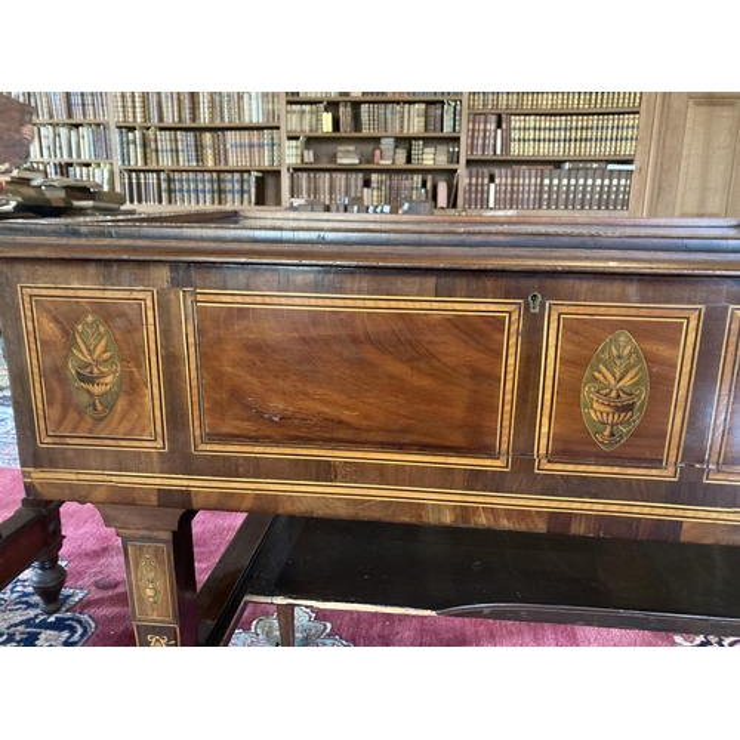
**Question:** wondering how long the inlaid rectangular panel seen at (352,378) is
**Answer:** Approx. 0.45 m

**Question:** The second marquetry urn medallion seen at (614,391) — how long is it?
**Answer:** Approx. 0.16 m

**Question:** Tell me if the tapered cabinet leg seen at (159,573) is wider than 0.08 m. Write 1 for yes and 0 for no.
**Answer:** 1

